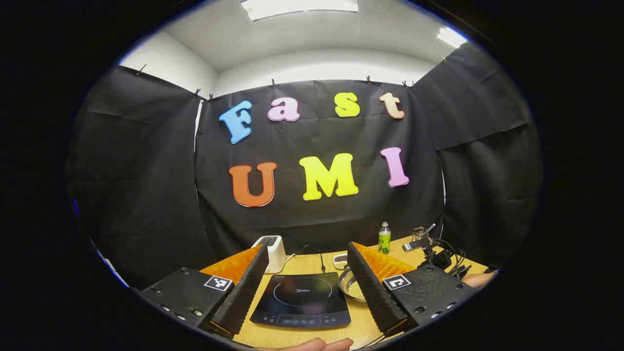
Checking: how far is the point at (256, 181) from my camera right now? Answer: It's 92.1 cm away.
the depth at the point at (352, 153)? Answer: About 94.6 cm from the camera.
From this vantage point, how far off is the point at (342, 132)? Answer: The camera is 96.4 cm from the point at (342, 132).
